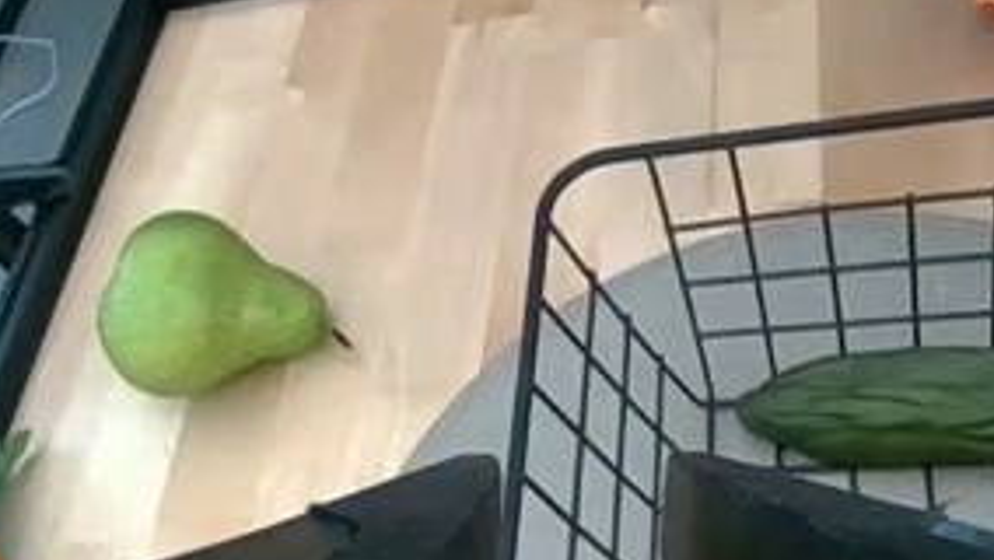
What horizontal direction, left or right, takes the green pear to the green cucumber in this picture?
right
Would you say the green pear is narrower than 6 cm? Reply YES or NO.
NO
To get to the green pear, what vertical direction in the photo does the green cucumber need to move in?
up
